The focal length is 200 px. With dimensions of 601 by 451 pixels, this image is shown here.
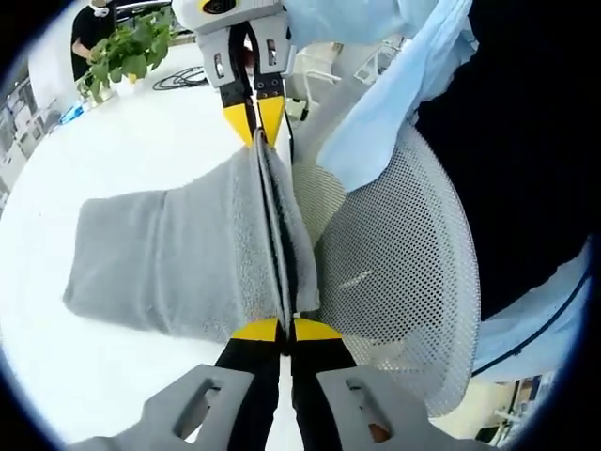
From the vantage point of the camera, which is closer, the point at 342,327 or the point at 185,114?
the point at 342,327

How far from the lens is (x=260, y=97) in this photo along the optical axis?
5.53 inches

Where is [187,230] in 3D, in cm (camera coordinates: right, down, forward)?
(-12.7, 0.1, 21.2)

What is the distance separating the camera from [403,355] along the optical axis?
0.406ft

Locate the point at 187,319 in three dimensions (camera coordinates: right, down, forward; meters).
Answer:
(-0.116, 0.098, 0.177)

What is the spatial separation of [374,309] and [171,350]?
0.221 meters

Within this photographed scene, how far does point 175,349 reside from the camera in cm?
16.1

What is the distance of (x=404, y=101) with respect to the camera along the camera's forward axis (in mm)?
167

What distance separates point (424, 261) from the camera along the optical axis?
5.76 inches

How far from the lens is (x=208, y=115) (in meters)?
0.361

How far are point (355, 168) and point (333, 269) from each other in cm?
12.3

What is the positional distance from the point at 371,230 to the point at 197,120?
0.399 meters

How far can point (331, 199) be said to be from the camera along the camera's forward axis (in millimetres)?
262

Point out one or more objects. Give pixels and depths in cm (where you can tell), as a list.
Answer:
- potted plant (127, 51)
- white table (141, 141): 29.3 cm
- black cable (183, 76)
- grey towel (174, 258): 19.8 cm

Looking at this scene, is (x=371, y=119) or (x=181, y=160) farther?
(x=181, y=160)

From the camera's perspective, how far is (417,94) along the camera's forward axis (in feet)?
0.529

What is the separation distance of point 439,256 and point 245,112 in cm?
20.8

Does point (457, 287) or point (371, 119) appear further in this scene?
point (371, 119)
